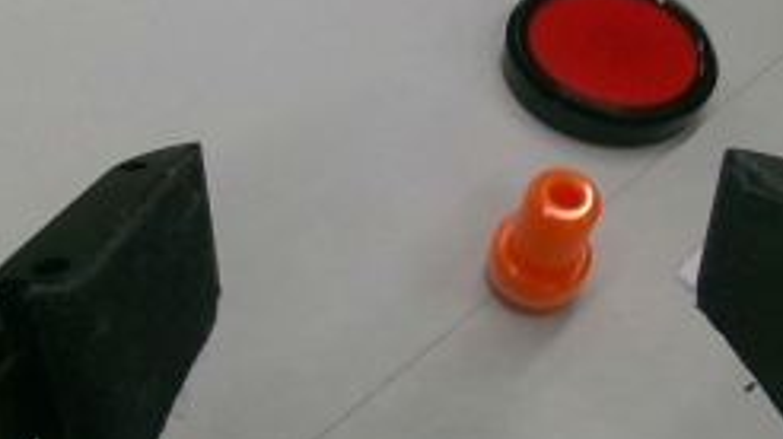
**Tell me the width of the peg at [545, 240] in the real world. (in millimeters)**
I'd put it at 24 mm.

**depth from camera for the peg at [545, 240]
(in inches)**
It's about 6.4 in away.

